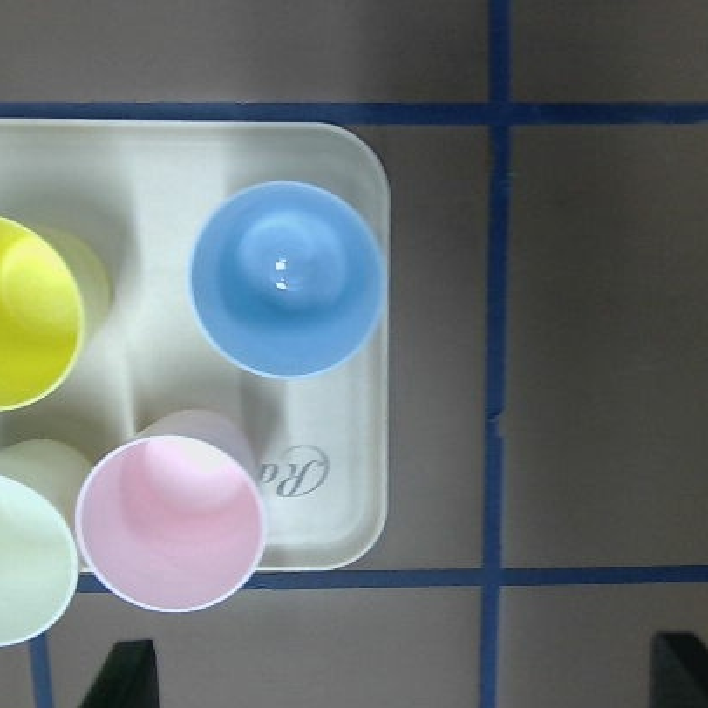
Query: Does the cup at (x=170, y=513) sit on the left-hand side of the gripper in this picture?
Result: Yes.
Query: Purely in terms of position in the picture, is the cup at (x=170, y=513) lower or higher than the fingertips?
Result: Higher.
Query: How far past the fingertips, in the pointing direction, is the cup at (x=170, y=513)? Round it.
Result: Roughly 19 centimetres.
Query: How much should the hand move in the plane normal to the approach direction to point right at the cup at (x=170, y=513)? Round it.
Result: Left: 9 centimetres and down: 3 centimetres.
